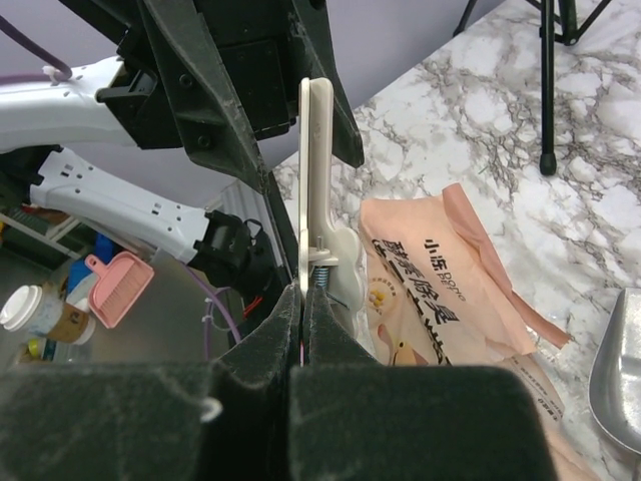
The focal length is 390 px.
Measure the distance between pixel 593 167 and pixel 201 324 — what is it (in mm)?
601

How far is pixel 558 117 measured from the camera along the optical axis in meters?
0.512

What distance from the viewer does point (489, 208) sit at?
1.624ft

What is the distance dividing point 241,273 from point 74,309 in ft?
1.527

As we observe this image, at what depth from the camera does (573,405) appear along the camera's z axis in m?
0.350

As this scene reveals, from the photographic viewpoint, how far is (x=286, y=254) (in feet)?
2.105

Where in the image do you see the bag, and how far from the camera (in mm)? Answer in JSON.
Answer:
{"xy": [441, 291], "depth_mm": 319}

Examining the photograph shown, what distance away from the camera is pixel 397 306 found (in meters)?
0.361

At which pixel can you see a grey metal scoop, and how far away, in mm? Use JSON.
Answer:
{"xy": [616, 385], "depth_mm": 340}

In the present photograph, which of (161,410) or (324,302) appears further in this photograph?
(324,302)

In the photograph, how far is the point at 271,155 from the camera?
805mm

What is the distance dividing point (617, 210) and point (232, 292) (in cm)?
53.9

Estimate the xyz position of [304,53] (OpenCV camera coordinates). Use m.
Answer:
(-0.008, -0.086, 0.179)

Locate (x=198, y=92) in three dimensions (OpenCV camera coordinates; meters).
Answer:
(-0.060, -0.073, 0.190)

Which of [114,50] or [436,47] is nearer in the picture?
[114,50]

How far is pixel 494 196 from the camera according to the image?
0.500 metres

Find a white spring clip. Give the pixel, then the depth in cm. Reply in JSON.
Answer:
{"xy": [311, 170], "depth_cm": 15.4}

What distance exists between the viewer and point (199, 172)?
800mm

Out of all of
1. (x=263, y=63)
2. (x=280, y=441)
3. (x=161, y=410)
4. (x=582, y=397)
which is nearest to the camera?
(x=161, y=410)

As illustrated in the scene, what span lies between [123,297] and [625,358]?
0.830 meters
